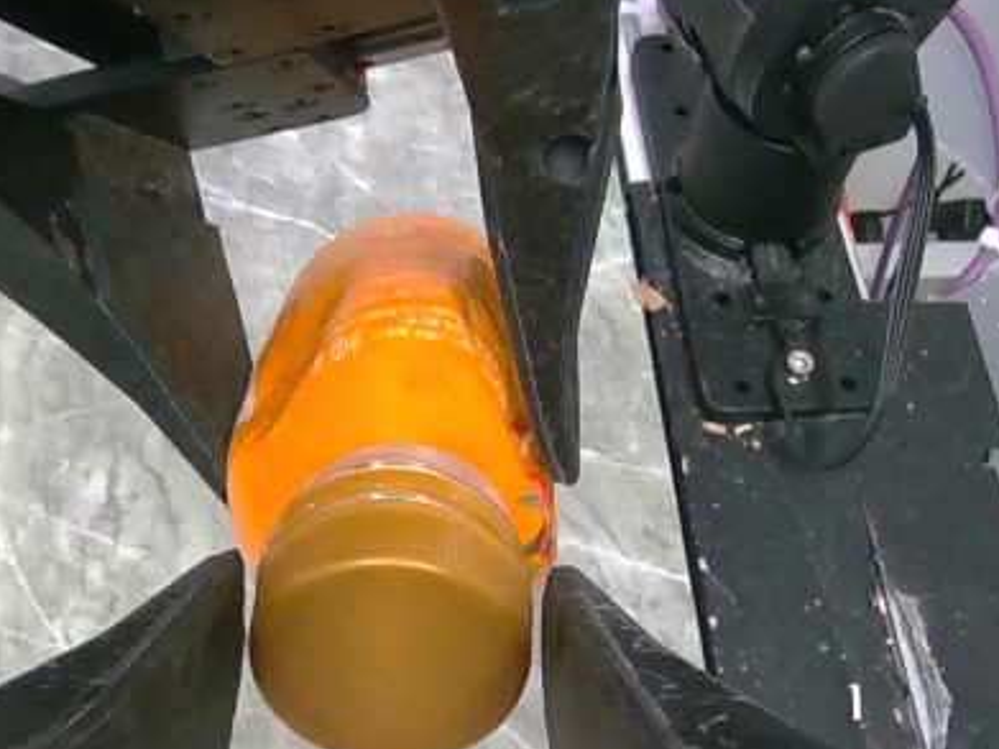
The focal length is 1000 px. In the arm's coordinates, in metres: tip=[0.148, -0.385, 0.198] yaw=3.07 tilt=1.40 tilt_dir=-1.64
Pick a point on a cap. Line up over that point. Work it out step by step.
Cap: pixel (394, 579)
Where the gripper would land: (393, 588)
Gap right in the image ≈ 0.001 m
Gap up in the image ≈ -0.006 m
Image right, in the arm's axes = (cos(yaw), sin(yaw)) = (cos(3.07), sin(3.07)) = (-0.997, 0.072)
Image up, in the arm's axes = (-sin(yaw), cos(yaw)) = (-0.072, -0.997)
Move = gap right × image right + gap up × image up = 0.001 × (-0.997, 0.072) + (-0.006) × (-0.072, -0.997) = (-0.001, 0.006) m
New position = tip + move = (0.148, -0.385) + (-0.001, 0.006) = (0.147, -0.379) m
Distance to move = √((-0.001)² + 0.006²) = 0.006 m
Lined up before moving (within 0.02 m)? 0.006 < 0.02, so yes
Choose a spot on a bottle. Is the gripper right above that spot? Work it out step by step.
Bottle: pixel (389, 481)
Where the gripper would land: (393, 588)
Gap right in the image ≈ -0.001 m
Gap up in the image ≈ 0.010 m
Image right, in the arm's axes = (cos(yaw), sin(yaw)) = (cos(3.07), sin(3.07)) = (-0.997, 0.072)
Image up, in the arm's axes = (-sin(yaw), cos(yaw)) = (-0.072, -0.997)
Move = gap right × image right + gap up × image up = -0.001 × (-0.997, 0.072) + 0.010 × (-0.072, -0.997) = (0.000, -0.010) m
New position = tip + move = (0.148, -0.385) + (0.000, -0.010) = (0.148, -0.395) m
Distance to move = √(0.000² + (-0.010)²) = 0.010 m
Lined up (within 0.02 m)? 0.010 < 0.02, so yes
